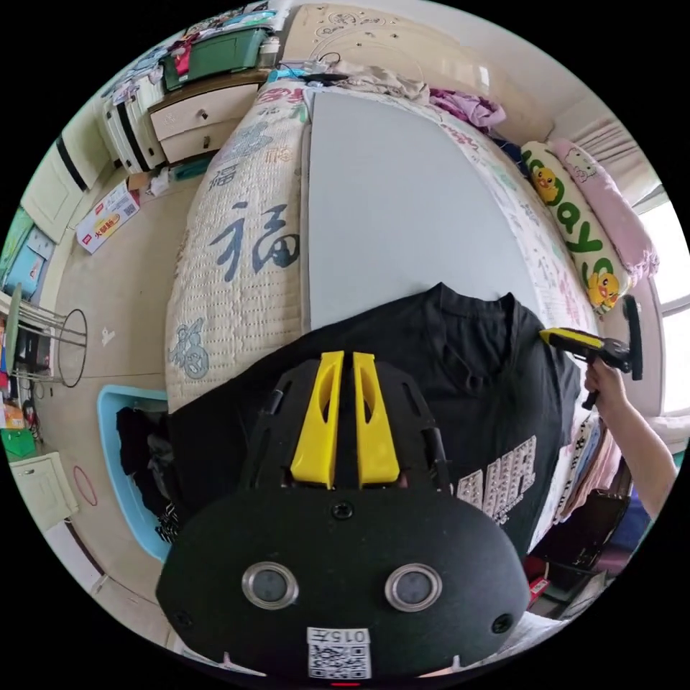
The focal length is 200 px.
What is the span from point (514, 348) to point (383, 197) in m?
0.316

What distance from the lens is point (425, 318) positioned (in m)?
0.220

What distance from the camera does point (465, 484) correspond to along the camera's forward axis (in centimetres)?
21.3

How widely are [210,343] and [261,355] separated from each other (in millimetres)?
66

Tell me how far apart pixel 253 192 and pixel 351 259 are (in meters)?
0.198

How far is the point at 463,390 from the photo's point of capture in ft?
0.738

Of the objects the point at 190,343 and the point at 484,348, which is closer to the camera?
the point at 190,343

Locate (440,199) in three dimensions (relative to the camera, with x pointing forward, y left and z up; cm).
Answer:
(28.5, -17.3, 28.2)

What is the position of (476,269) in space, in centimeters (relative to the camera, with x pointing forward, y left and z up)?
(27.1, -21.0, 13.3)

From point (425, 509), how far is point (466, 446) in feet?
0.759

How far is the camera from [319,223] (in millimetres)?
218

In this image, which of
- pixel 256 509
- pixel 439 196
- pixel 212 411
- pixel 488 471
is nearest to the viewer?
pixel 256 509

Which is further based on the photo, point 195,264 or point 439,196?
point 439,196

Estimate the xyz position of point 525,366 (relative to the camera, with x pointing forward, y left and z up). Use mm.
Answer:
(269, -310, -25)

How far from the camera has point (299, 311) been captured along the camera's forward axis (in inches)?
8.54

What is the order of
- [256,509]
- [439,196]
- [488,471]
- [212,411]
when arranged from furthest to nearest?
[439,196] → [488,471] → [212,411] → [256,509]

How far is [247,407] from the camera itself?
0.183 m

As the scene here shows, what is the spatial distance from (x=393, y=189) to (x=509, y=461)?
484mm

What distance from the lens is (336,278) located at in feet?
0.695

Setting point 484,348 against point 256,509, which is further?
point 484,348

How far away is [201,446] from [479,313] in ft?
1.292

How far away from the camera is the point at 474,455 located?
221mm

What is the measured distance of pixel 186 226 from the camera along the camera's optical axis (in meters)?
0.217
